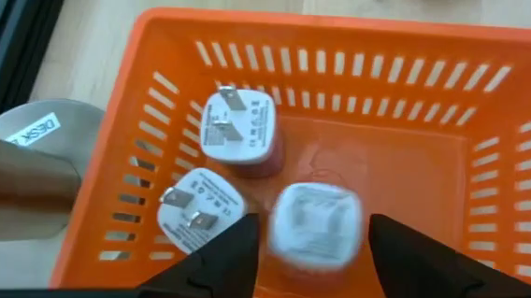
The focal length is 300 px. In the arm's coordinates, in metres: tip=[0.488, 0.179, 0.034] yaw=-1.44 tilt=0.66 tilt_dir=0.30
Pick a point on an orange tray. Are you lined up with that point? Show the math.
Orange tray: pixel (429, 108)
Spot straight below the gripper: (313, 224)
Offset right in the image ≈ 0.050 m
Offset up in the image ≈ 0.047 m
Image right, in the arm's axes = (cos(yaw), sin(yaw)) = (cos(-1.44), sin(-1.44)) = (0.130, -0.991)
Image up, in the arm's axes = (-sin(yaw), cos(yaw)) = (0.991, 0.130)
Move = offset right * image right + offset up * image up = 0.050 * (0.130, -0.991) + 0.047 * (0.991, 0.130) = (0.053, -0.043) m
Goal = tip + move = (0.488, 0.179) + (0.053, -0.043) = (0.541, 0.136) m
Distance to move = sqrt(0.053^2 + (-0.043)^2) = 0.068 m
Lined up (within 0.02 m)? 0.068 >= 0.02, so no
